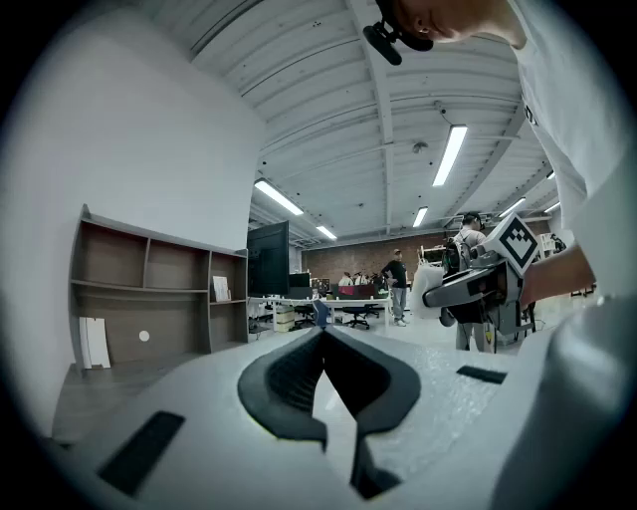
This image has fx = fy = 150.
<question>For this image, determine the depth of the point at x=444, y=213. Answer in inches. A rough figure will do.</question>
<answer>The camera is 161in from the point at x=444, y=213.</answer>
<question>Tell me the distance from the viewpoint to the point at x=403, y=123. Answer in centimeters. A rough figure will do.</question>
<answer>Depth: 143cm.</answer>
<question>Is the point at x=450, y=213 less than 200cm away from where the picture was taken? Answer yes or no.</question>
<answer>No</answer>
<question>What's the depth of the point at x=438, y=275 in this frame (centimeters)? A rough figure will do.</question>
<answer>18cm, roughly.</answer>
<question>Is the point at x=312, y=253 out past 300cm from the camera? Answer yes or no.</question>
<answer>Yes</answer>
